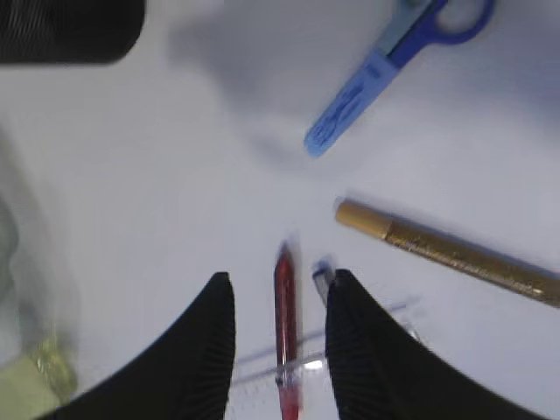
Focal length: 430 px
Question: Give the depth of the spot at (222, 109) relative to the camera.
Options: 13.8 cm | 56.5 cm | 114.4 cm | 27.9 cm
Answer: 27.9 cm

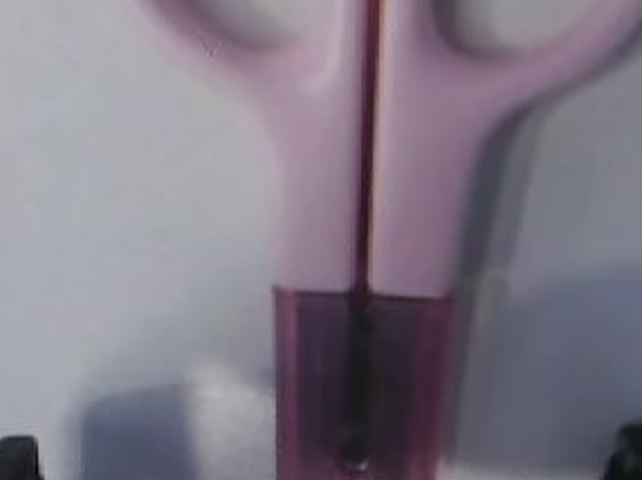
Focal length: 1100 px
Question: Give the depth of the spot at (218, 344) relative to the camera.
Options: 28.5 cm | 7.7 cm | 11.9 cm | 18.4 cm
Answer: 11.9 cm

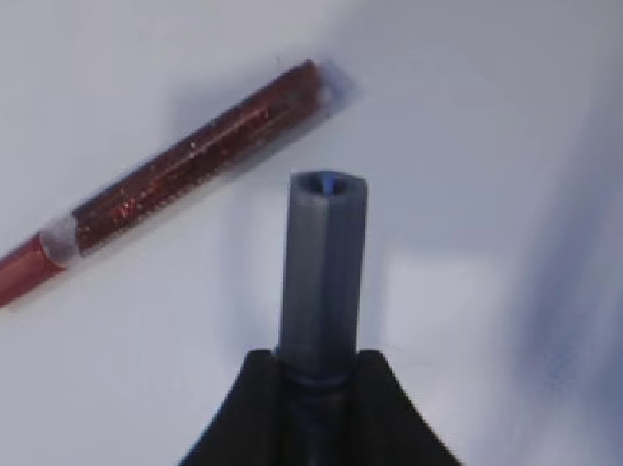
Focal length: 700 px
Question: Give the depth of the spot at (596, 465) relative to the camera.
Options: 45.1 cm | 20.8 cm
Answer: 20.8 cm

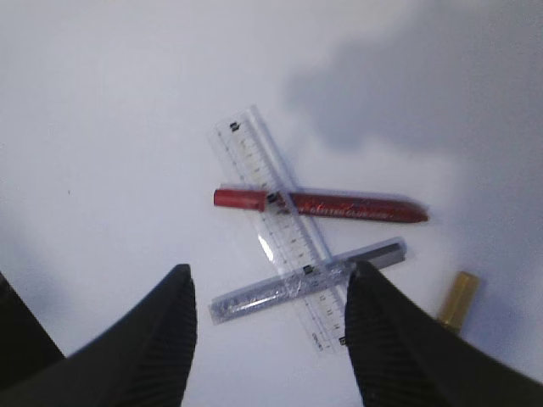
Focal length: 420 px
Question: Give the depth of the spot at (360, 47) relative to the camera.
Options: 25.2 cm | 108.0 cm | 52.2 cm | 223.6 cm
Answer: 25.2 cm

